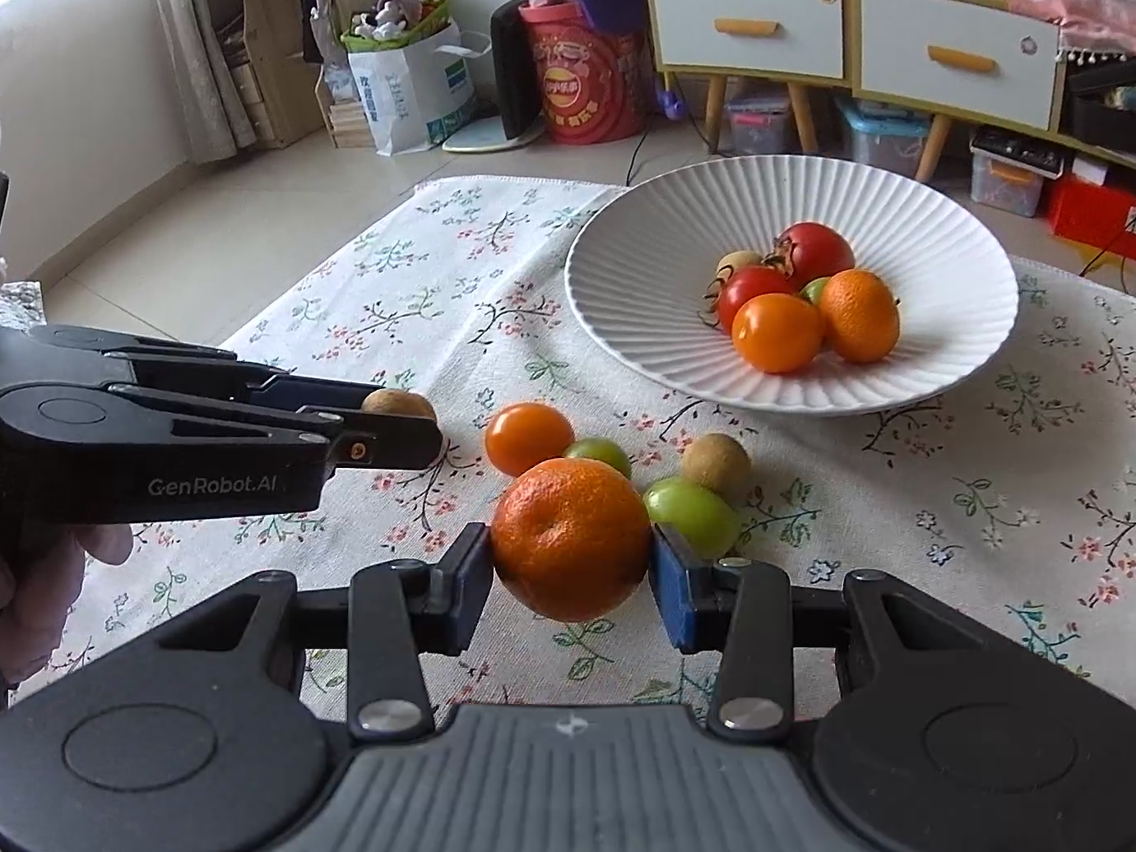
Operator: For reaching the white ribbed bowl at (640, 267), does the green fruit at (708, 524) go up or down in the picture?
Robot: up
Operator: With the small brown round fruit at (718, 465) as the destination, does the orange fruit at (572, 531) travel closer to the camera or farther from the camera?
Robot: farther
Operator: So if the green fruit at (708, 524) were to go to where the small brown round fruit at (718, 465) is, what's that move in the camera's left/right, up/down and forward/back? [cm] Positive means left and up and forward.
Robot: -0.6, 1.8, 1.5
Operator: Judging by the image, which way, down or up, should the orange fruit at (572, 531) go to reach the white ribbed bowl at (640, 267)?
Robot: up
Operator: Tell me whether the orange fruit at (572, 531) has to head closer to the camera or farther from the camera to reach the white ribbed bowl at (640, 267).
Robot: farther
